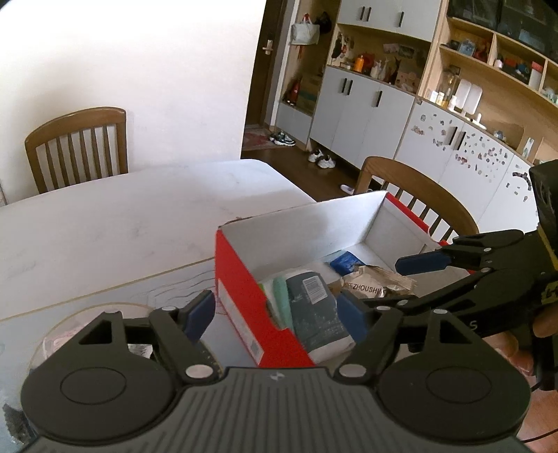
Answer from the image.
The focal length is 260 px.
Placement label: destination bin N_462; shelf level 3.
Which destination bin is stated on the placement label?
The stated destination bin is N_462.
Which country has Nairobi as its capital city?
Nairobi is the capital city of Kenya.
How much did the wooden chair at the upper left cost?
Cannot tell from the photo.
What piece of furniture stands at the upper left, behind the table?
A wooden chair.
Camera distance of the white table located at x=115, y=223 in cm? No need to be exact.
38 centimeters or so.
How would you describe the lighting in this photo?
The scene is brightly and fairly evenly lit.
